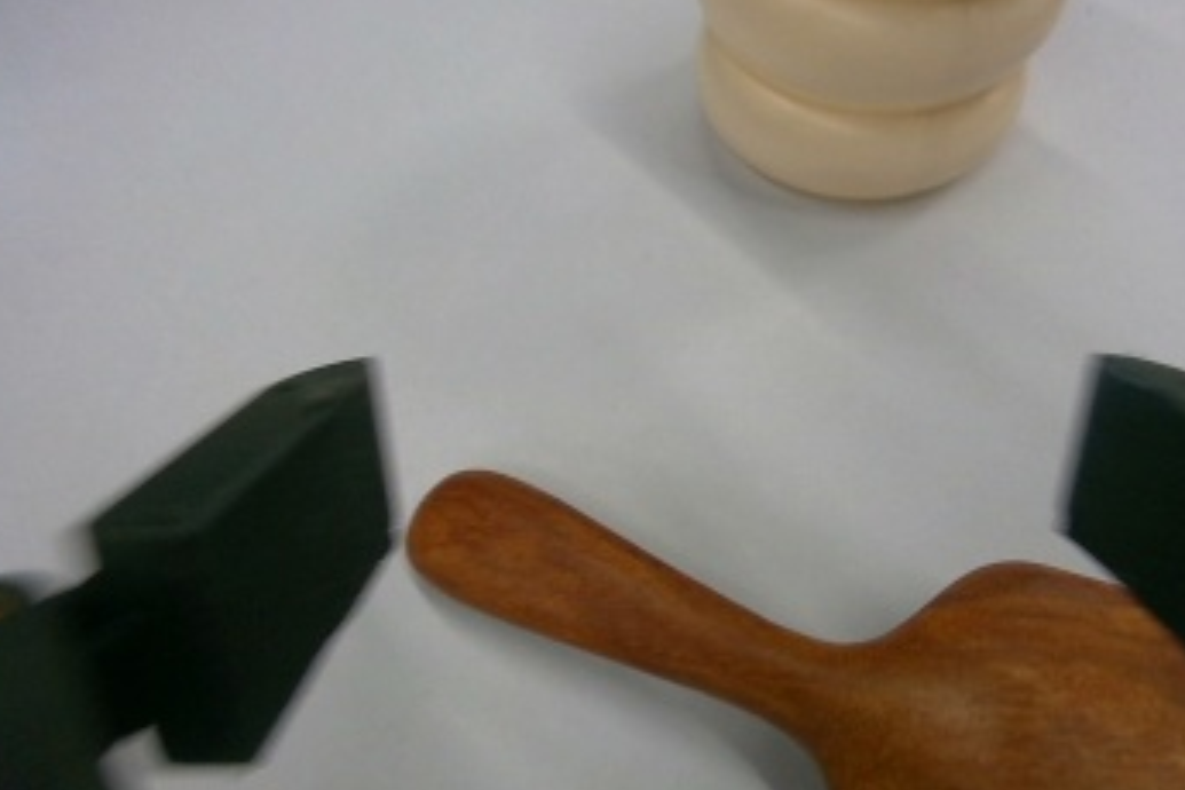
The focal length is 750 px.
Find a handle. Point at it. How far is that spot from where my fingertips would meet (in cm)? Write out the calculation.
Where the fingertips would meet: pixel (734, 448), depth ≈ 11.2 cm
Handle: pixel (506, 547), depth ≈ 16.1 cm
Ahead = object depth - fingertip depth = 16.1 - 11.2 = 4.9 cm
Right of the fingertips ≈ -4.5 cm
Down from the fingertips ≈ 2.4 cm
Distance = sqrt(ahead^2 + right^2 + down^2) = sqrt(4.9^2 + (-4.5)^2 + 2.4^2) = 7.1 cm
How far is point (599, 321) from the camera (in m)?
0.21
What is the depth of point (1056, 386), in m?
0.20
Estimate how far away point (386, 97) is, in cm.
26.8
